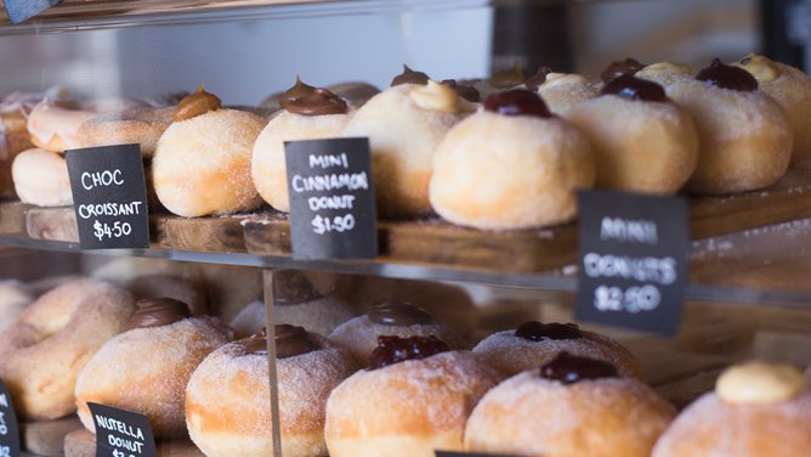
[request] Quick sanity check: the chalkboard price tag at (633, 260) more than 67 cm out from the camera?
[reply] Yes
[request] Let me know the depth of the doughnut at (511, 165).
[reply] 98.4 cm
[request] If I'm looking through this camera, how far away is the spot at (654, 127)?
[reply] 99.9 cm
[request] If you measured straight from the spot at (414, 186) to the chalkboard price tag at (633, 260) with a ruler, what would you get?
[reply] 12.4 cm
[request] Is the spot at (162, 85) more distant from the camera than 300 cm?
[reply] No
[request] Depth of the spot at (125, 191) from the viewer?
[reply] 115.3 cm
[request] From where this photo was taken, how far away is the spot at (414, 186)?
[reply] 103.2 cm
